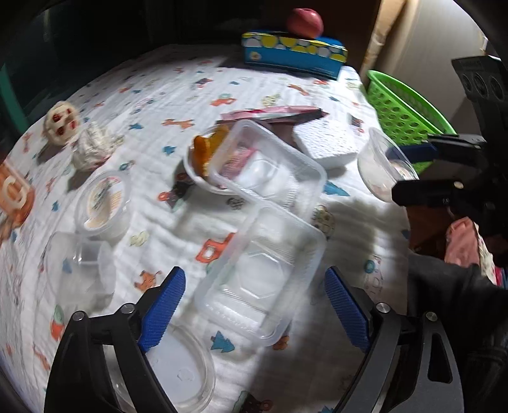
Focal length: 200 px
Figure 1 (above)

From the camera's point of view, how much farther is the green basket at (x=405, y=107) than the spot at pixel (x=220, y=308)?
Approx. 9.3cm
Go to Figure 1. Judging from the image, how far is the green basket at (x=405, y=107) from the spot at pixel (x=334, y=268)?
Approx. 33.6cm
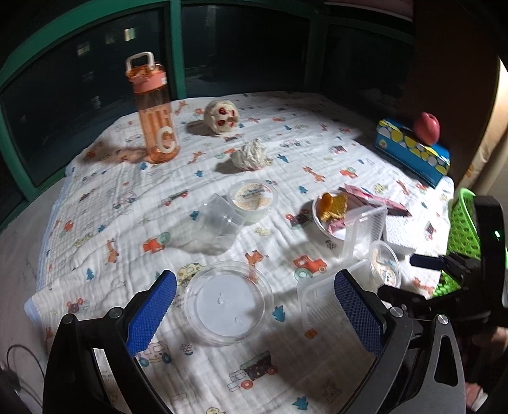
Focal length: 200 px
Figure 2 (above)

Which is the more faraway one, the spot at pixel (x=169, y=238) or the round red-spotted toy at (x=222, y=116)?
The round red-spotted toy at (x=222, y=116)
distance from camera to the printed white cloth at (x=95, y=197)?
Approx. 31.0cm
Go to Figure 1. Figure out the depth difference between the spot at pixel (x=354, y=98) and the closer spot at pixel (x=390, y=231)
Approx. 13.0cm
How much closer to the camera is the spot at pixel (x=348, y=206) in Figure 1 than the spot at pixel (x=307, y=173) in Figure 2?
18.0cm
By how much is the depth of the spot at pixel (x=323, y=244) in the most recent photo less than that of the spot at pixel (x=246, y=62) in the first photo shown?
9.6cm
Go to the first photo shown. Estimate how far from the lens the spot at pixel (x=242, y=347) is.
Approx. 11.9cm
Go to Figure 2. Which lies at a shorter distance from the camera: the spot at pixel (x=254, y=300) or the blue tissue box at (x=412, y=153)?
The spot at pixel (x=254, y=300)
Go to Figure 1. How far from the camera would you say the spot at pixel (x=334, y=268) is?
Approx. 10.6cm
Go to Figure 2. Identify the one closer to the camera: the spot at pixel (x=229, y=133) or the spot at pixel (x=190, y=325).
The spot at pixel (x=190, y=325)
